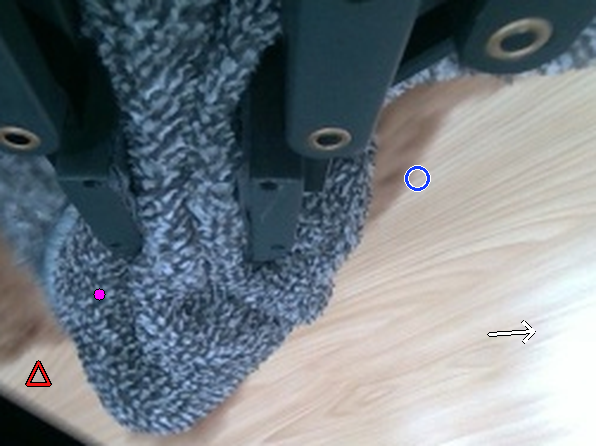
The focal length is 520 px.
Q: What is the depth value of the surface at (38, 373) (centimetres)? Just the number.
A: 39.9
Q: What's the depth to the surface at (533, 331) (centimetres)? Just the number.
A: 28.7
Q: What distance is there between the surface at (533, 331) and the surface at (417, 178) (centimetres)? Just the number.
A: 11.4
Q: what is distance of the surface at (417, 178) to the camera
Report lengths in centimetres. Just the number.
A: 23.8
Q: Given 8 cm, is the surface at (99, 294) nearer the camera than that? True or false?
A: False
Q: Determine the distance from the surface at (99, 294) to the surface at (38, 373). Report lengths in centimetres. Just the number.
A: 34.3
